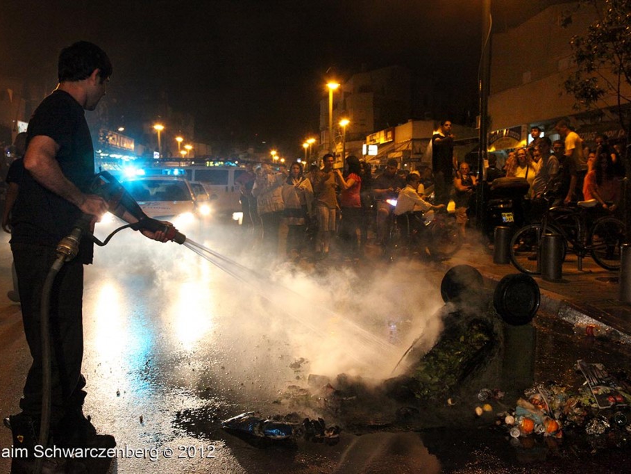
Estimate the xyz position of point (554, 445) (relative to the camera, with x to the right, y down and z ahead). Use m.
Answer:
(1.50, 1.30, 3.44)

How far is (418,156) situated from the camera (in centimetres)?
3407

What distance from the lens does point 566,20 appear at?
32.3 feet

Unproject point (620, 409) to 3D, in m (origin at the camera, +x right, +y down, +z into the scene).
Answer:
(2.12, 1.19, 3.81)

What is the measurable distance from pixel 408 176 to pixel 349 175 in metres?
1.51

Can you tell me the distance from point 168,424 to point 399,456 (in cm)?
154

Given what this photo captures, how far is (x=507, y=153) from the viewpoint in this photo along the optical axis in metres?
23.2

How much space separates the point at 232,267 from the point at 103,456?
580 centimetres

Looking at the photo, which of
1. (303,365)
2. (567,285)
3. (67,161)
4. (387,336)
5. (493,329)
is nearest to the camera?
(67,161)

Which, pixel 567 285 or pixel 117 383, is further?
pixel 567 285

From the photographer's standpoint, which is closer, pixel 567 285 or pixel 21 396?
pixel 21 396

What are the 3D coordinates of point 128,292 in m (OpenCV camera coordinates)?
(-2.76, 0.82, 8.18)

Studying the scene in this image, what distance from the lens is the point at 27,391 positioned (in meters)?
2.92

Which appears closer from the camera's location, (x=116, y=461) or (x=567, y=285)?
(x=116, y=461)

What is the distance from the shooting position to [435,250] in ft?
37.7

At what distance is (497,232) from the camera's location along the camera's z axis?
10.00m

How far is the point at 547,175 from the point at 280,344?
24.6ft

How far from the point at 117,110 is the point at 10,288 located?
5717 cm

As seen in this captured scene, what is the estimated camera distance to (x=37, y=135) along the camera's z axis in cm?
280

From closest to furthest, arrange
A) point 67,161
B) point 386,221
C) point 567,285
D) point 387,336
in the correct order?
point 67,161 → point 387,336 → point 567,285 → point 386,221

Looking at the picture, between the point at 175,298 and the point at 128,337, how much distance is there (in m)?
2.06

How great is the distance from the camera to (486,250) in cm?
1186

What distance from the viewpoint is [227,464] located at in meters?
3.18
